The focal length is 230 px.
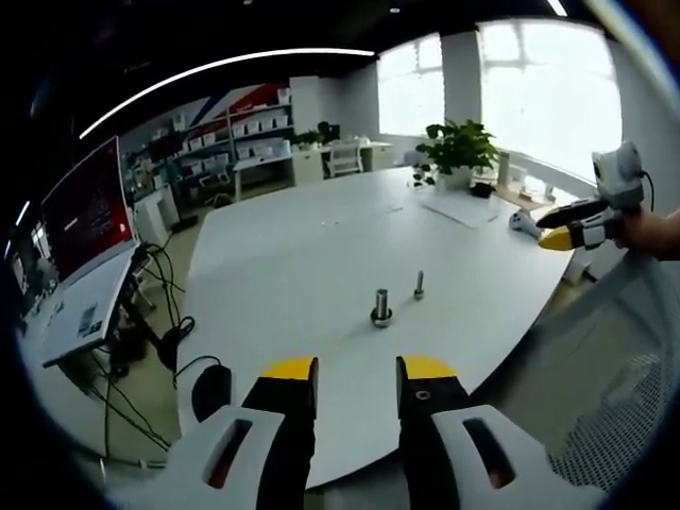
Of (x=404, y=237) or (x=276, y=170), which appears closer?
(x=404, y=237)

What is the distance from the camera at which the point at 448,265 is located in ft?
1.59

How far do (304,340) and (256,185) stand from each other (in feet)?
16.38

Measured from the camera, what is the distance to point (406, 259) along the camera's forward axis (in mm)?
516

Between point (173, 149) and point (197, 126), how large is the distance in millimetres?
2000

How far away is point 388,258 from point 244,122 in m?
5.76

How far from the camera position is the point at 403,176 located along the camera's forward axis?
1227 mm

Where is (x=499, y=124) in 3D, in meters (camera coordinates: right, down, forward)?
(1.795, -1.601, 1.902)

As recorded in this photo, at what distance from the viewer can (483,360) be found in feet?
0.89

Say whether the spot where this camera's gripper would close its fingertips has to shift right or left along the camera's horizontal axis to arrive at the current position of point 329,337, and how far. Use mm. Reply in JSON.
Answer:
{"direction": "left", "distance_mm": 32}

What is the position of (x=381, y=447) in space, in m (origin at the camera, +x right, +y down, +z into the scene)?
(0.036, 0.225, 0.192)

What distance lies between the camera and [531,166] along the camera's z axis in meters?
1.57

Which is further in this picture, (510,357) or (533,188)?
(533,188)

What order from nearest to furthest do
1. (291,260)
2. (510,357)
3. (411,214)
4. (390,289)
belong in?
(510,357), (390,289), (291,260), (411,214)

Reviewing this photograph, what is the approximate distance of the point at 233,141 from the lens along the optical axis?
437.9cm

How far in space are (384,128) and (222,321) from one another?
486.6 centimetres

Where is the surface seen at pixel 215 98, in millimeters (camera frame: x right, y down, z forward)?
(-3391, -3965, 3729)

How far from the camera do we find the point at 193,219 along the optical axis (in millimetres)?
3316

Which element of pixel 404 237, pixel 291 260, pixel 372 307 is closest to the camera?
pixel 372 307

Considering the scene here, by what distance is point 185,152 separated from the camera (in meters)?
3.91

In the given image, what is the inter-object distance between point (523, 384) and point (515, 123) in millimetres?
2798

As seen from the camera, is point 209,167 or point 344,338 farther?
point 209,167

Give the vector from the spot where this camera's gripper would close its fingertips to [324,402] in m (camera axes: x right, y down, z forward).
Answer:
(-0.033, 0.142, 0.127)

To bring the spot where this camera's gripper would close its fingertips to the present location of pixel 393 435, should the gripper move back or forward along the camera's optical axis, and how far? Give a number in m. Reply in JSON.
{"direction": "forward", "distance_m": 0.081}

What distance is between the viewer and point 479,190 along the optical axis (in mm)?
887

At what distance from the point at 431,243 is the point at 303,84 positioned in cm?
615.1

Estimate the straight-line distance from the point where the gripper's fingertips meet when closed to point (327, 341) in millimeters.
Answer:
233
